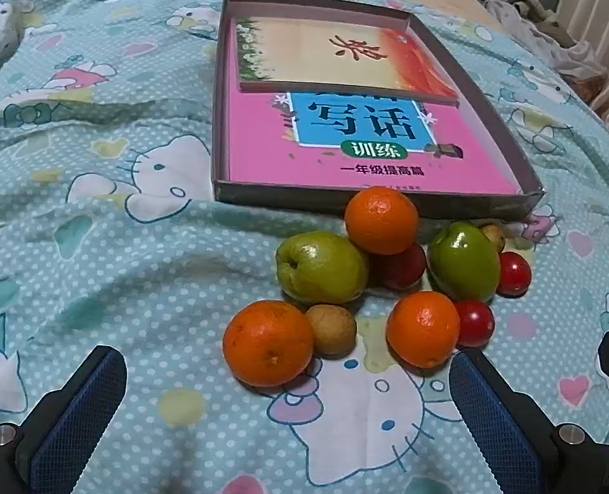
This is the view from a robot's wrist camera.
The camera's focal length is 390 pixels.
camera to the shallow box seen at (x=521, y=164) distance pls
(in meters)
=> 0.261 m
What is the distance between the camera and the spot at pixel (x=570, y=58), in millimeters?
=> 1007 mm
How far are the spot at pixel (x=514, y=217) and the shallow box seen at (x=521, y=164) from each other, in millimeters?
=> 45 mm
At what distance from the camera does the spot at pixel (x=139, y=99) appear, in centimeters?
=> 24.7 cm
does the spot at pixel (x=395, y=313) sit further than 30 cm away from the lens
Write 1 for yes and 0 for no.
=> 0
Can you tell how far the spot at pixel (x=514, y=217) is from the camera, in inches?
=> 9.9 in
